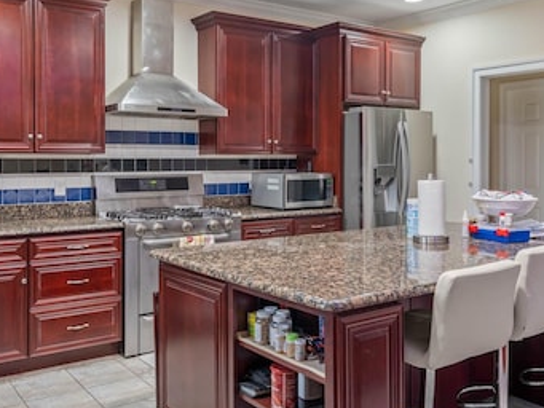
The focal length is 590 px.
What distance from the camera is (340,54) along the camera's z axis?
15.7 feet

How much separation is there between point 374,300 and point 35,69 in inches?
113

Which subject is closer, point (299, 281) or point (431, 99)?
point (299, 281)

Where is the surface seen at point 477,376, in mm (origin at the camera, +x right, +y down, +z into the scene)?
(1038, 872, 3056)

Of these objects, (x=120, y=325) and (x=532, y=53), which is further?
(x=532, y=53)

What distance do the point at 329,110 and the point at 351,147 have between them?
0.39 meters

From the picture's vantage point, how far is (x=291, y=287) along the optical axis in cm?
187

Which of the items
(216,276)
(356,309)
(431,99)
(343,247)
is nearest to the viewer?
(356,309)

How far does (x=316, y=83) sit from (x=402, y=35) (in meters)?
0.89

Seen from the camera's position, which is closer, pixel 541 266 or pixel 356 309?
pixel 356 309

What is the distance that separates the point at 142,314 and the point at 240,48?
7.15 ft

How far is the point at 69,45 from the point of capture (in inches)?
150

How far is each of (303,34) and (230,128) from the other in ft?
3.59

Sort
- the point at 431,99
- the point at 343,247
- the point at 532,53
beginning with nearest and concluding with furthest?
the point at 343,247 < the point at 532,53 < the point at 431,99

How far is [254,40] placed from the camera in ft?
15.4

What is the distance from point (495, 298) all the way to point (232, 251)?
42.8 inches

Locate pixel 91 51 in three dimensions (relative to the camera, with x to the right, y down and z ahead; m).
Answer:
(-1.21, -1.02, 3.90)

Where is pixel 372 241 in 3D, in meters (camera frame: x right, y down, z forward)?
(0.49, 0.18, 2.90)

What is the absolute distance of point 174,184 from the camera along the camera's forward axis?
4532 mm

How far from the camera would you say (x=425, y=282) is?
6.30 ft

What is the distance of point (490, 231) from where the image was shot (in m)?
2.90

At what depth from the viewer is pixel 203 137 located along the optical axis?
4.74 meters

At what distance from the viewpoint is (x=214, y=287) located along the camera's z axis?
2.26 m
